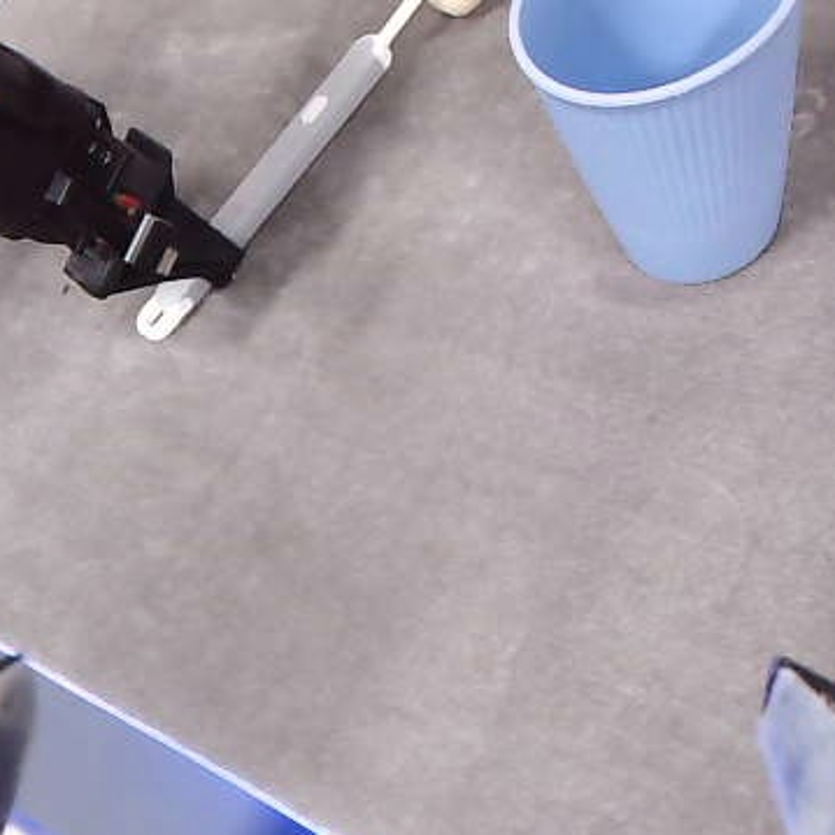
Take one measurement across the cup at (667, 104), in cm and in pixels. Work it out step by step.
True size ≈ 7.4 cm
Opposite edges: (543, 104), (794, 104)
Size in pixels = 794 − 543 = 251 px
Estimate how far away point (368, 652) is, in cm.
35.9
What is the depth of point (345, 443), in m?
0.398
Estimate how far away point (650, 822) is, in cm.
30.4
